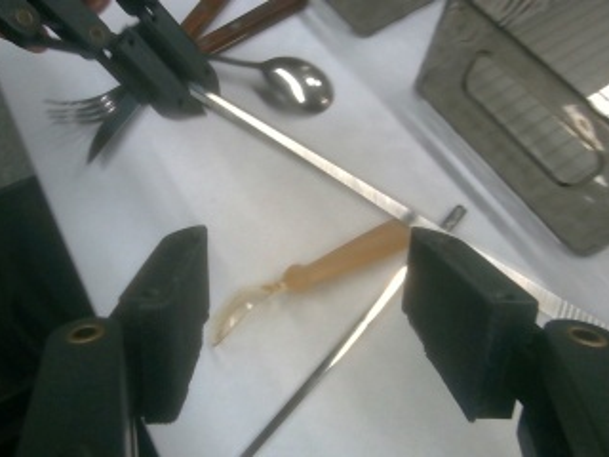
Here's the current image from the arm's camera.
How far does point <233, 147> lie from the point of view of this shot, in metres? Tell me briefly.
Measured from the camera, point <233, 147> is 0.263 metres away.
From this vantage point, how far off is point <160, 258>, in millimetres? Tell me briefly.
From where the picture was taken, point <160, 258> is about 83 millimetres away.
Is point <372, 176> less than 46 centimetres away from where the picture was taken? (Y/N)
Y
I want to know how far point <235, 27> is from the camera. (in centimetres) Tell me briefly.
The estimated depth of point <235, 27> from the camera is 29.3 centimetres.
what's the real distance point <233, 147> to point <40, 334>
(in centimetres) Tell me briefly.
Measured in 3D, the distance from point <233, 147> to point <40, 334> is 17.9 centimetres.
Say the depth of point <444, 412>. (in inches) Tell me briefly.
Point <444, 412> appears at a camera distance of 8.3 inches.
